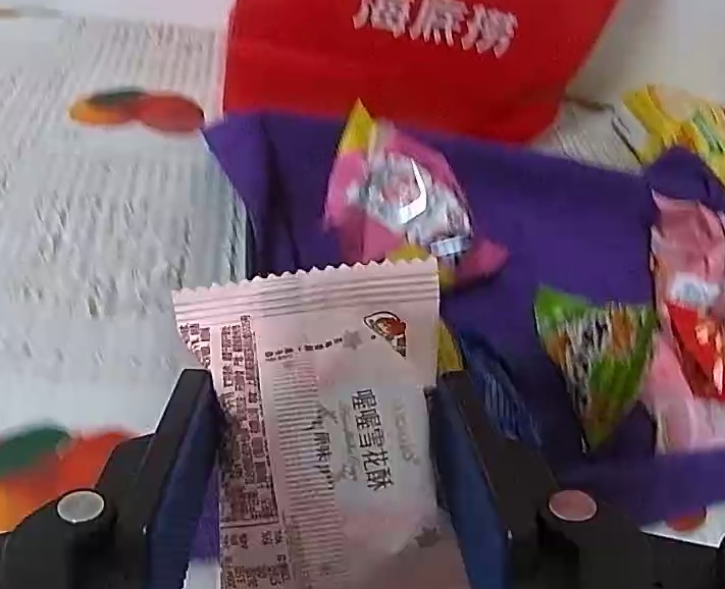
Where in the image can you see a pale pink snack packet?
(324, 437)
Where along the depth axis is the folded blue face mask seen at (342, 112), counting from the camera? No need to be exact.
There isn't a folded blue face mask in this view.
